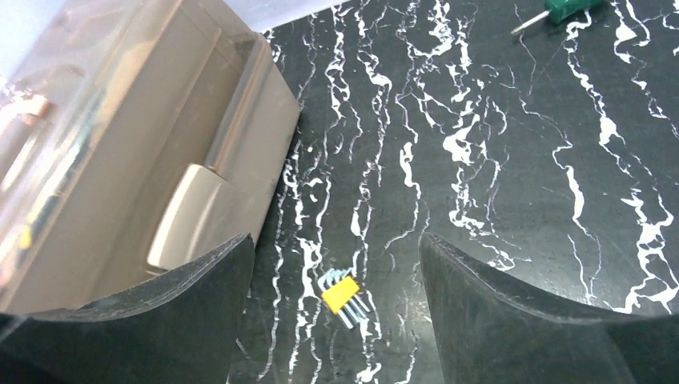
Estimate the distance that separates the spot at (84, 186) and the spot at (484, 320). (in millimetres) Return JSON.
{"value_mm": 253}
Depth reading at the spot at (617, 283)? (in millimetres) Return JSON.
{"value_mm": 255}
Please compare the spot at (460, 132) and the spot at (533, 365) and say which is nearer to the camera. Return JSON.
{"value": "spot at (533, 365)"}
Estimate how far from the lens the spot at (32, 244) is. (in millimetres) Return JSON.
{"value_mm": 204}
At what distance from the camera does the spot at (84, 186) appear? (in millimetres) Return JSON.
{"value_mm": 228}
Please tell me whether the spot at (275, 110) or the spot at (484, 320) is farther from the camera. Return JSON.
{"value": "spot at (275, 110)"}
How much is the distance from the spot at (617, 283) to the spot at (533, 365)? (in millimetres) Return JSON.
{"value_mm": 260}
